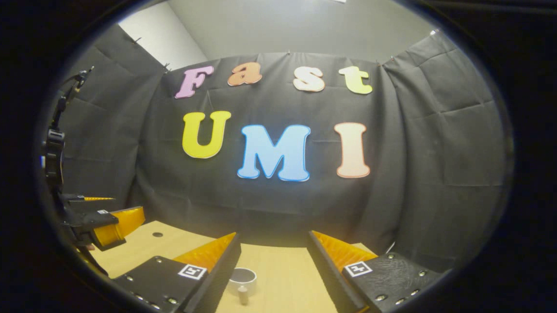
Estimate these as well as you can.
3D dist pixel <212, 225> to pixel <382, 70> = 172 cm
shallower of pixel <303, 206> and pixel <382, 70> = pixel <303, 206>
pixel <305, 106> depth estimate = 83 cm
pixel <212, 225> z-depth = 71 cm
